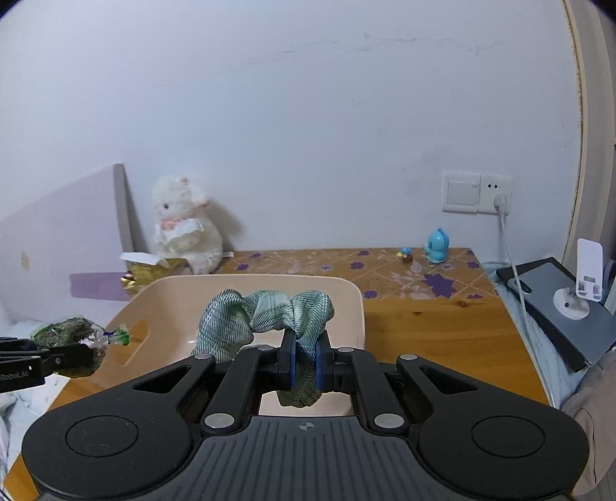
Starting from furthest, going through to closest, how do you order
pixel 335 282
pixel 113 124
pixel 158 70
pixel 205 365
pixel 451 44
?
pixel 113 124, pixel 158 70, pixel 451 44, pixel 335 282, pixel 205 365

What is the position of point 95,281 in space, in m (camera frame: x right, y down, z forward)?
(-0.675, 0.034, 0.721)

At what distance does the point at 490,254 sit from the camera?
61.1cm

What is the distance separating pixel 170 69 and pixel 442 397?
75.2 centimetres

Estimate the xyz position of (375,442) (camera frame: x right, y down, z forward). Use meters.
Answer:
(0.014, 0.035, 0.050)

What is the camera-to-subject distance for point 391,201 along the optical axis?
0.59 metres

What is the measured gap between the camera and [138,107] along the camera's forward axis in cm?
54.4

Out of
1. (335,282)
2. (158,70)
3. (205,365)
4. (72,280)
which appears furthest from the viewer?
(72,280)

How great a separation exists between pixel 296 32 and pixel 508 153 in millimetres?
518

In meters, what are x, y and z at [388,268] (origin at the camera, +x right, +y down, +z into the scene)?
(0.162, -0.005, 0.571)

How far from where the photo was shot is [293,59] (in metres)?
0.47

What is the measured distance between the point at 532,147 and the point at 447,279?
385 millimetres

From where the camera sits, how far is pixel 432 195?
0.57 meters

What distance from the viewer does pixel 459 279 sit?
1.662 feet

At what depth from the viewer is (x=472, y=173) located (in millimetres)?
525

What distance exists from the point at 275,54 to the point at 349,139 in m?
0.24

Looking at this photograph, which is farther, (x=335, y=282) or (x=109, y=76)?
(x=109, y=76)

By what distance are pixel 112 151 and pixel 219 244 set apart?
17.28 inches

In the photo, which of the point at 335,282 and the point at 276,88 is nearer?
the point at 335,282

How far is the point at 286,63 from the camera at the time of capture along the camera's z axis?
0.47 m

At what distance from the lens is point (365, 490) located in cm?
3.8

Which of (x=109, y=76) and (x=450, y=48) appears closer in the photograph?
(x=450, y=48)

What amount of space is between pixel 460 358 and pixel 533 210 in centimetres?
46.7
